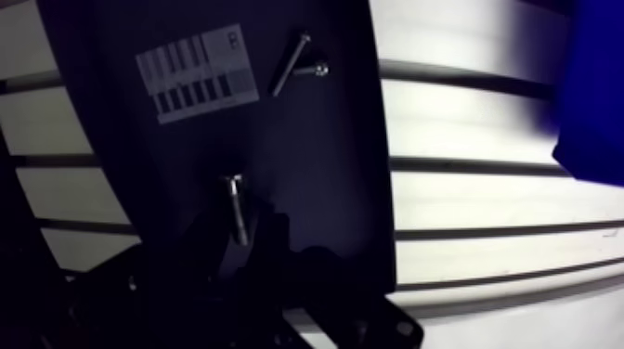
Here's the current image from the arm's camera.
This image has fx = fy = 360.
[request] How far from the camera would you say the point at (430, 177) is, in inches? Digits only.
[reply] 7.5
[request] Of the point at (609, 271) and the point at (283, 52), which has the smaller depth?
[reply] point at (283, 52)
[request] Tell me: the point at (25, 163) or the point at (472, 41), which is nearer the camera?
[reply] point at (472, 41)
[request] From where this photo was taken, how far away is the point at (295, 135), in inches? Digits only.
[reply] 6.5
